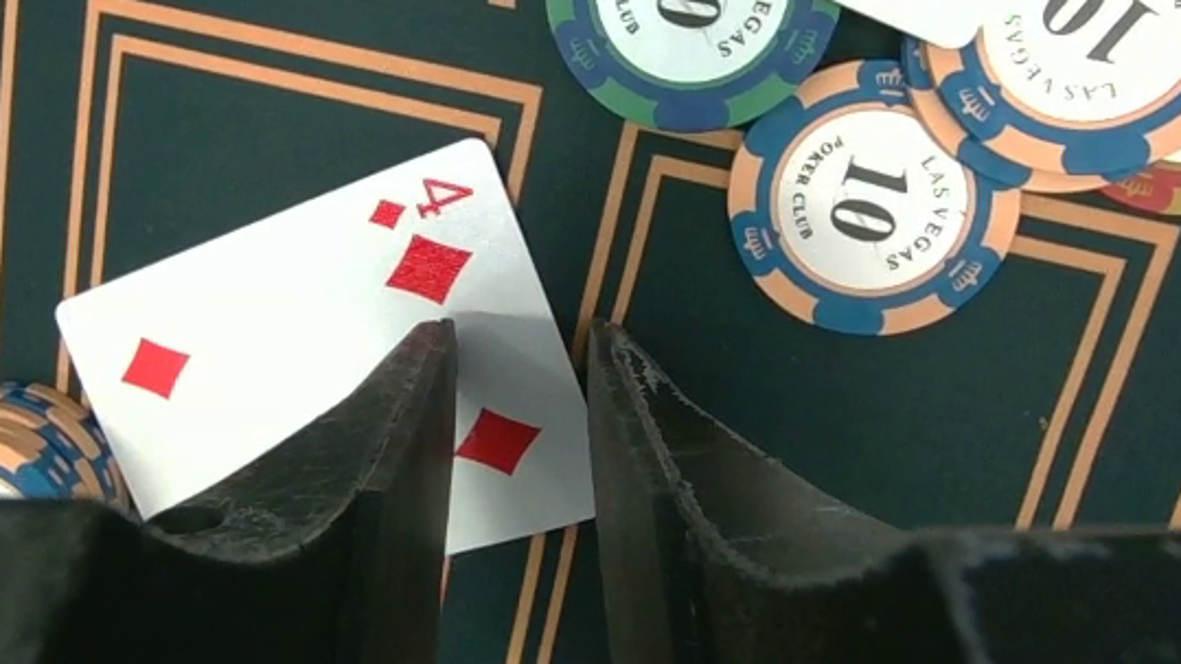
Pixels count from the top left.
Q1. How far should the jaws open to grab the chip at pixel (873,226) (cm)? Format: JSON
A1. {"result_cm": 3.9}

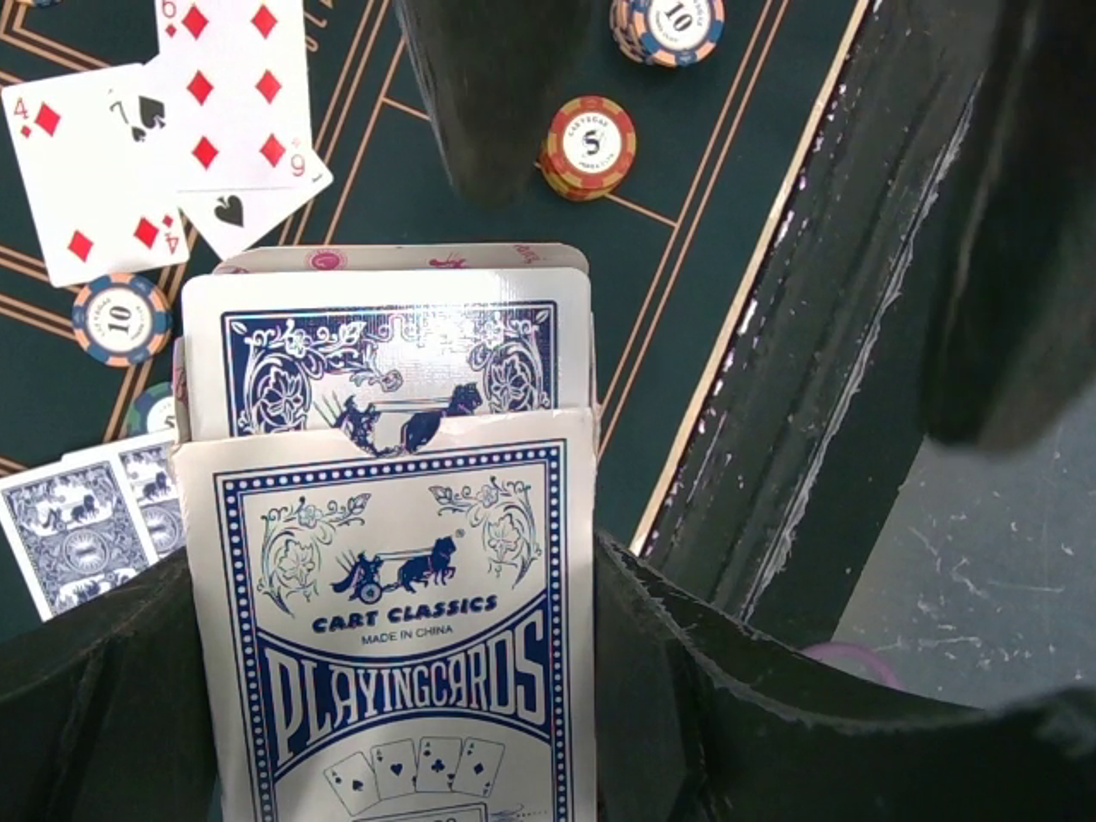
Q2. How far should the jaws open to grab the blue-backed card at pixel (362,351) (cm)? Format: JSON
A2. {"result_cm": 2.7}

